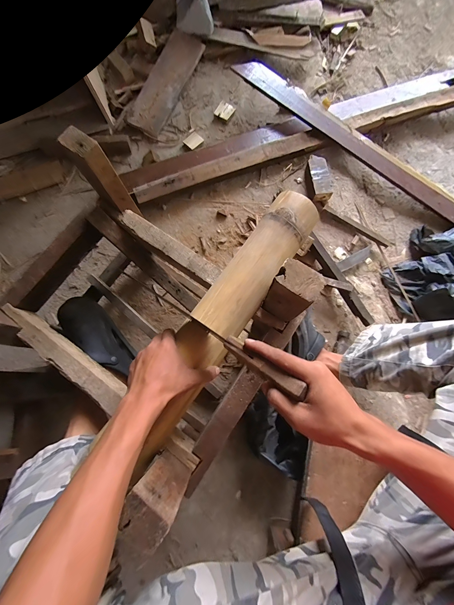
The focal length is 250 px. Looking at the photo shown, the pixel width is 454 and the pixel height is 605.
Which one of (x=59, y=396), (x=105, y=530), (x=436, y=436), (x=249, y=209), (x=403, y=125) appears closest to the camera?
(x=105, y=530)

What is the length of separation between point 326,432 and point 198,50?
1315 millimetres

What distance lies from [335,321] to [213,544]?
0.642 m

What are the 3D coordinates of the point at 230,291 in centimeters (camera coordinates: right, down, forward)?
(0.7, -1.8, 42.1)

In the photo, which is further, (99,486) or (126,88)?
(126,88)

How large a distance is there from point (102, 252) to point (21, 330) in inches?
16.26

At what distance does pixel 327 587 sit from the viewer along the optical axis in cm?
28.6

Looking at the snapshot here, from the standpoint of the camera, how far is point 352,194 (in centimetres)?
83.3

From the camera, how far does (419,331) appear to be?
1.709 feet

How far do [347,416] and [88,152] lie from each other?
19.59 inches

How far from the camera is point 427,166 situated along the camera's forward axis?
0.884 metres

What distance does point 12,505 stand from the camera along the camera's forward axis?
1.122ft

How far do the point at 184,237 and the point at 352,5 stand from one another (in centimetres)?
114.7

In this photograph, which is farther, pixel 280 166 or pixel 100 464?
pixel 280 166

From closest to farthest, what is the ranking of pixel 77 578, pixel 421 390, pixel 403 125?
pixel 77 578
pixel 421 390
pixel 403 125

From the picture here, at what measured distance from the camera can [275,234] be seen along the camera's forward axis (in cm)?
44.2

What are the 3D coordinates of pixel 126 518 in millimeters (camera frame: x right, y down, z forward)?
(-106, 228, 265)

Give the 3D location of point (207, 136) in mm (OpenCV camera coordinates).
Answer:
(-70, -594, 897)

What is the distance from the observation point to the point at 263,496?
644mm

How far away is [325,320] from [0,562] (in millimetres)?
746

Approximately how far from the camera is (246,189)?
2.789 ft

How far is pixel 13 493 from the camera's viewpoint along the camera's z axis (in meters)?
0.364

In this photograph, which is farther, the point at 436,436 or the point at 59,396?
the point at 59,396
